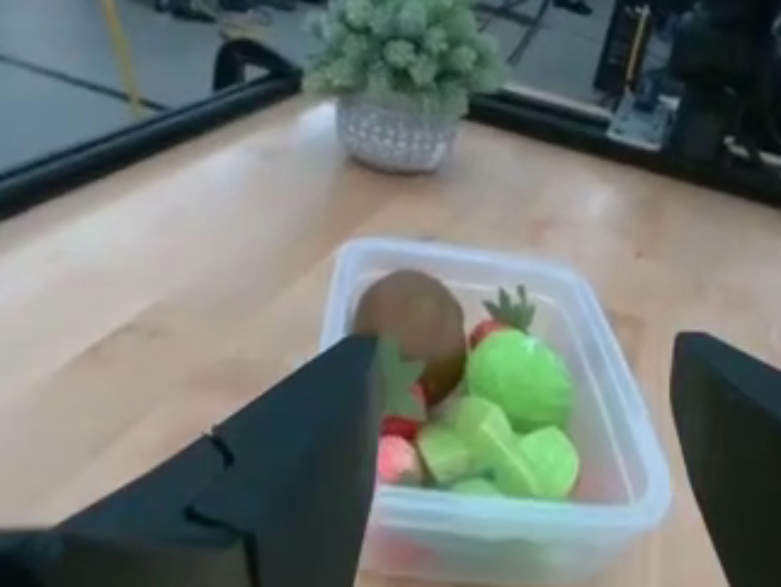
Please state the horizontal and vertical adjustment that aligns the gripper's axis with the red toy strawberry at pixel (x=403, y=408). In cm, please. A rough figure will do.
Aligning the claw with the red toy strawberry at pixel (x=403, y=408) in the gripper's own frame takes 3 cm left and 11 cm down.
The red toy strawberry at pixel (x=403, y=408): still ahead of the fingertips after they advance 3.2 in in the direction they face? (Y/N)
Y
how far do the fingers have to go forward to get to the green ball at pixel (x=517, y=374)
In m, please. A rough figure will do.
Moving straight along its axis, the tool tip reaches the level of the green ball at pixel (x=517, y=374) after 0.18 m.
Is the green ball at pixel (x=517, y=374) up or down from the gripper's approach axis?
For pointing at the green ball at pixel (x=517, y=374), the required vertical shift in the tool frame is down.
